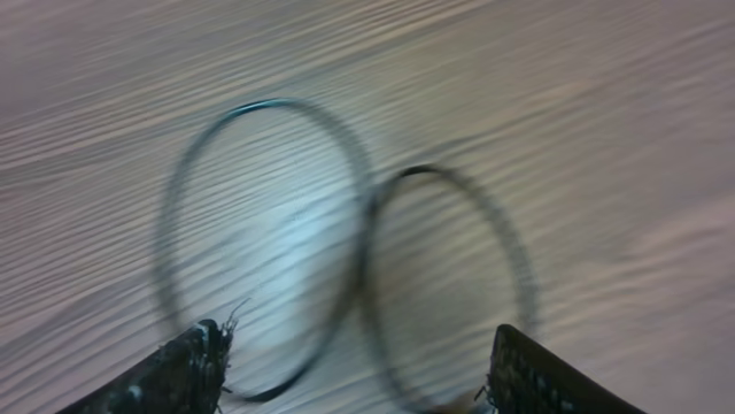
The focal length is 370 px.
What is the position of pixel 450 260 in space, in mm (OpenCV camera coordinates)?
(60, 38, 258)

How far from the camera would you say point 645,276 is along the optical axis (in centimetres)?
26.5

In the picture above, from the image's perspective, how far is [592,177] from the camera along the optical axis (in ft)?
0.88

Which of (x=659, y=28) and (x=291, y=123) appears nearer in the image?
(x=291, y=123)

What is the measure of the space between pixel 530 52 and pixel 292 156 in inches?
7.50

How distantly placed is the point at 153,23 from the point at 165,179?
0.11 metres

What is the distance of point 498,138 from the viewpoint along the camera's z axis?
267 mm

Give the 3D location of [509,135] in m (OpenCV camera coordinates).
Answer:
(0.105, -0.050, 0.267)

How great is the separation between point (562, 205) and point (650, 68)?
12.8 centimetres

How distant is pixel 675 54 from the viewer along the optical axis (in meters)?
0.28

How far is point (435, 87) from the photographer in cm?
26.7

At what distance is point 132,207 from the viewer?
25.0 cm

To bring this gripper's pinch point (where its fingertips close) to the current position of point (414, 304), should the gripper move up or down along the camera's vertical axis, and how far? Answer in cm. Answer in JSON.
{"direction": "down", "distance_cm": 3.3}

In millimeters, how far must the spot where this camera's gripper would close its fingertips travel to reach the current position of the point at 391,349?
169

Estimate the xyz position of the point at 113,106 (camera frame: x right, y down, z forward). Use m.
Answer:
(-0.174, -0.068, 0.255)

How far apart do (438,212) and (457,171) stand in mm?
32

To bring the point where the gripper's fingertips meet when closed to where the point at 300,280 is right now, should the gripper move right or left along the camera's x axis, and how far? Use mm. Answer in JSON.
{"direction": "left", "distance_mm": 43}

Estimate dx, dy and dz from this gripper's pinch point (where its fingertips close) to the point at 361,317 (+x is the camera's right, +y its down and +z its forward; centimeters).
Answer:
(-0.2, 4.1, 15.7)

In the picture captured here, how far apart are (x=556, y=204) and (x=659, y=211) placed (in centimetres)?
7.9

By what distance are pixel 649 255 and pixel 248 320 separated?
28.6cm

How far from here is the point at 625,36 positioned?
27.9 cm

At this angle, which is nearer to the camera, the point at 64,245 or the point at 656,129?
the point at 64,245

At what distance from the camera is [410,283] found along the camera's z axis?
0.836ft

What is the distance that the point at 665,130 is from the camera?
0.27m
